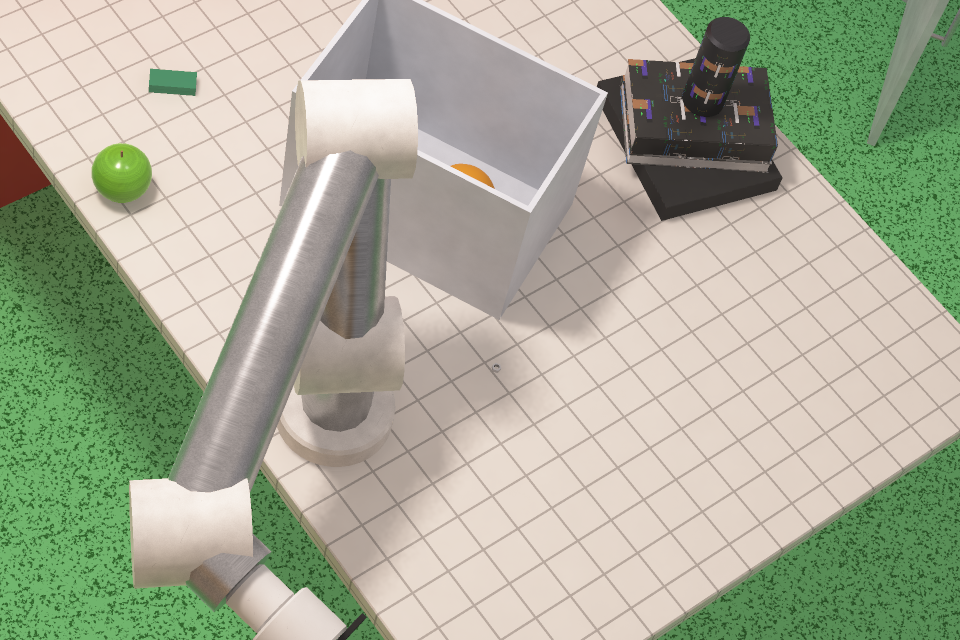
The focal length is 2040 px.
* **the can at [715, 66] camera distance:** 2.42 metres
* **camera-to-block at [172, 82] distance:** 2.50 metres
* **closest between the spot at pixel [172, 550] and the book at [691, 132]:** The spot at pixel [172, 550]
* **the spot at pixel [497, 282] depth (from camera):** 2.34 metres
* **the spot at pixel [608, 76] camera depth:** 2.63 metres
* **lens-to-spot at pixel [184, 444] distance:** 1.94 metres
